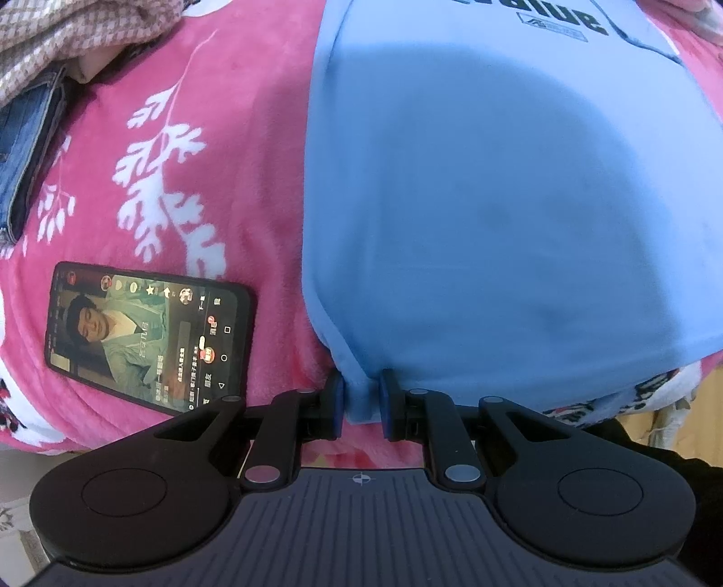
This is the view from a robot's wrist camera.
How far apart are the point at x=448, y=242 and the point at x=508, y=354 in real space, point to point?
~0.054 metres.
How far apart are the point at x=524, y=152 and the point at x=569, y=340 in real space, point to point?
~0.095 metres.
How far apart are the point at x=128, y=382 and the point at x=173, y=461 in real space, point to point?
~0.107 metres.
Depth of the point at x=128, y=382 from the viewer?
~0.134 metres.
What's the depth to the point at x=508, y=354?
~0.134 metres.
